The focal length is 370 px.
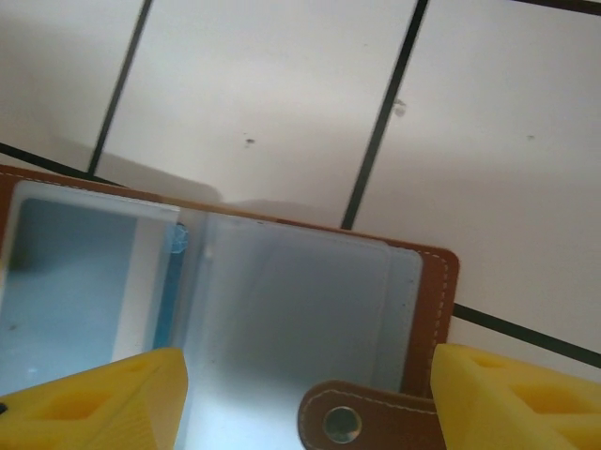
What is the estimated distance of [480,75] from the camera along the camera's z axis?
0.116m

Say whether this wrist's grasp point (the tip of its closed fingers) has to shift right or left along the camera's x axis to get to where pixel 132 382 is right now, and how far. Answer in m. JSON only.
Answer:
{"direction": "left", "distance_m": 0.035}

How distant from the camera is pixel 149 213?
0.122m

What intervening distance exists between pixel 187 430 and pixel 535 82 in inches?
6.07

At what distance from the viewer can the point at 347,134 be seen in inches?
4.86

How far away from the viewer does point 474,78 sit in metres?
0.117

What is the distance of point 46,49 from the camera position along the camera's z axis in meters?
0.149

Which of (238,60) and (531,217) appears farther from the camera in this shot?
(238,60)

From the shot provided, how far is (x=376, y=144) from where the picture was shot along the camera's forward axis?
4.78 inches

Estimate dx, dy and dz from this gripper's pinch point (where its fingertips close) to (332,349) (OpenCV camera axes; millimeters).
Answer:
(8, 2, 18)

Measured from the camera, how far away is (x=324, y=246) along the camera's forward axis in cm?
11.4

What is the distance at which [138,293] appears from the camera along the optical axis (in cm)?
12.1

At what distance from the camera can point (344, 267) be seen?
112mm

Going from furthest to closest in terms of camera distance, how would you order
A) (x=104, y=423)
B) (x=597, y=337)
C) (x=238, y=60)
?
(x=238, y=60)
(x=597, y=337)
(x=104, y=423)

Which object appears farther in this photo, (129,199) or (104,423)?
(129,199)

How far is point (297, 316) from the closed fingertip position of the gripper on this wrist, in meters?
0.022

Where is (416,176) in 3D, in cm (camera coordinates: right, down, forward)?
(3.7, -1.7, 11.8)

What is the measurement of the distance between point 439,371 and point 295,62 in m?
0.107

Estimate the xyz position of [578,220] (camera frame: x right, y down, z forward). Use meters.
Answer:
(0.083, -0.002, 0.109)

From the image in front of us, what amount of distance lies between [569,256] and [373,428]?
0.251ft

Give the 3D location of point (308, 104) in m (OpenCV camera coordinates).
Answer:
(0.003, -0.043, 0.127)

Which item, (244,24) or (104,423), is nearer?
(104,423)

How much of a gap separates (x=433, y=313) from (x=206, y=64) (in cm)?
11.6

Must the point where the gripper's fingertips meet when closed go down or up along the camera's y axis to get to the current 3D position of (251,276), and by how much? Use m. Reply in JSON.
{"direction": "up", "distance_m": 0.020}

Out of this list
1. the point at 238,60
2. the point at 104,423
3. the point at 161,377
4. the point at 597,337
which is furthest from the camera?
the point at 238,60
